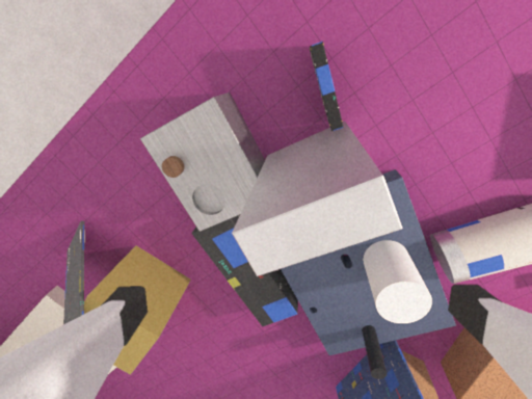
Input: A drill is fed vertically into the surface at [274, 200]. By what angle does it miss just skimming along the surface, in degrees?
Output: 0
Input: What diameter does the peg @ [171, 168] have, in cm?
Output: 1.9
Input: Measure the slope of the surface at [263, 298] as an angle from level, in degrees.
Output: 0
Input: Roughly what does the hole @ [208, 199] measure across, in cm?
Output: 3.3
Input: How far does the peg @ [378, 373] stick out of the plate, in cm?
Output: 5.9
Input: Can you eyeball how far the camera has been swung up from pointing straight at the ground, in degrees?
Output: 24
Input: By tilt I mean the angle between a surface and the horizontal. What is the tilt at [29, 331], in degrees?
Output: 0
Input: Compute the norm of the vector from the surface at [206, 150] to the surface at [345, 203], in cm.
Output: 16.0
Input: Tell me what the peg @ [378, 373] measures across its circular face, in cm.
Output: 1.7
